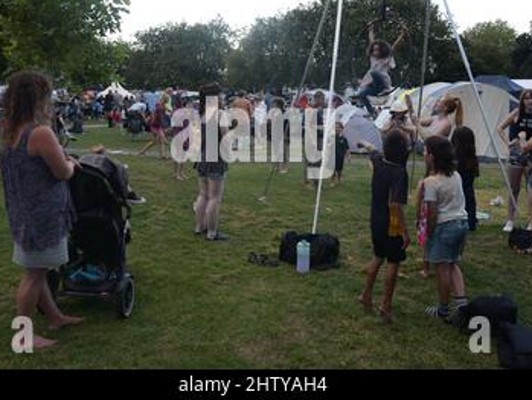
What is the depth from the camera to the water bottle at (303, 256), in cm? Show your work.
Opposite edges: (303, 239), (302, 273)
Actual span across the view ≈ 36.3 cm
Span in pixels = √((303 - 302)² + (273 - 239)²) = 34 px
Focal length ≈ 530 px
Distance from the camera = focal length · actual span / span in pixels = 530 · 36.3 / 34 = 565.9 cm
